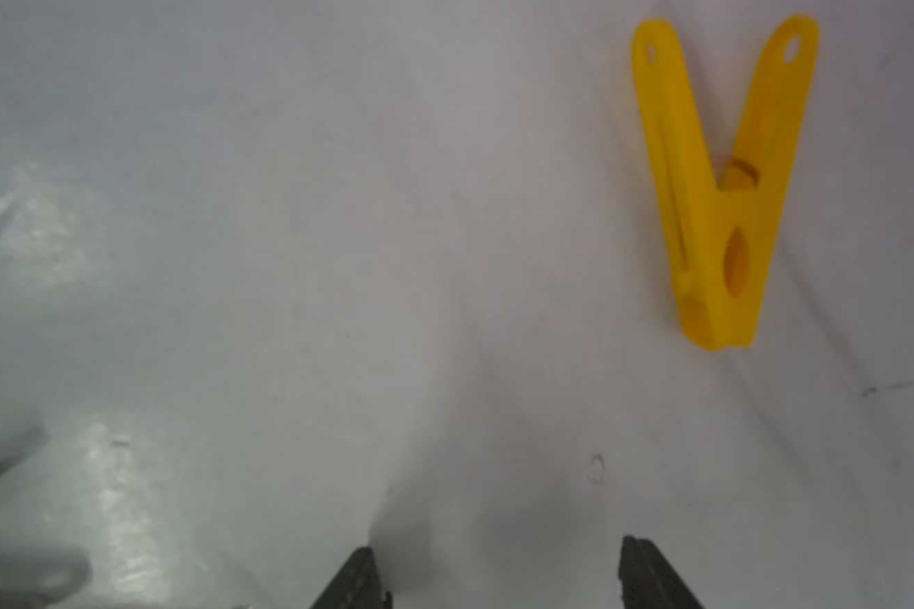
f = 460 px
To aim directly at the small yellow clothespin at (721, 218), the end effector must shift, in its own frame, up.
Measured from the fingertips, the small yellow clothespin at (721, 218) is 3.0 in away.
